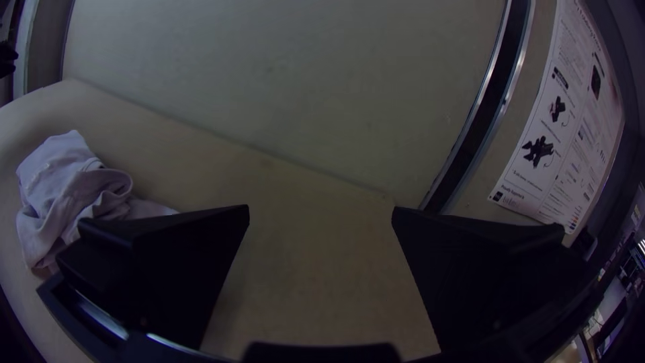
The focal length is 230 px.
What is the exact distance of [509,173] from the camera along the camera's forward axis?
1.754ft

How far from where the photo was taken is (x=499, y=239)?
0.142 ft

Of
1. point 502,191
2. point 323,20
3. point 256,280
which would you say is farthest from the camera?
point 502,191

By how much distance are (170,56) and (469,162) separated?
33.09 inches

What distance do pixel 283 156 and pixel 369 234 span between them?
10.79 inches

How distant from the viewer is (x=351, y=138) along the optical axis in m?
0.53

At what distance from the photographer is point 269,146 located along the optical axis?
544mm

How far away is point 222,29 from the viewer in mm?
438

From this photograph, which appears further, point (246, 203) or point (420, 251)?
point (246, 203)

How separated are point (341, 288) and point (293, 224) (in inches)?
5.10

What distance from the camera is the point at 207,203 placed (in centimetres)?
31.5

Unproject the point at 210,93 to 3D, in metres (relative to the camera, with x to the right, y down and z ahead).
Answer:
(-0.265, -0.143, 0.497)

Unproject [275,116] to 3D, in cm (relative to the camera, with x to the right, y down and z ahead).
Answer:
(-10.4, -8.4, 51.5)

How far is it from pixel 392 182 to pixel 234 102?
43.4cm

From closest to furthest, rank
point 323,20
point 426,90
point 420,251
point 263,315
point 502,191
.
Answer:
point 420,251
point 263,315
point 323,20
point 426,90
point 502,191

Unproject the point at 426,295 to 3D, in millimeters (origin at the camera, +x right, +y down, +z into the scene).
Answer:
(42, 56, 72)

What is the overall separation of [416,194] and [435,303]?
56.3cm

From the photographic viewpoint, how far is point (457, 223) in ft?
0.21

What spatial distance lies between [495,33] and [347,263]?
0.63 metres

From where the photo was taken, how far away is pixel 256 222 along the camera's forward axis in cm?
32.6

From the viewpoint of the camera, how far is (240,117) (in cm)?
51.9

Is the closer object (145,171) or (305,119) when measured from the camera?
(145,171)

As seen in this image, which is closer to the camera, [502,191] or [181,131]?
[181,131]
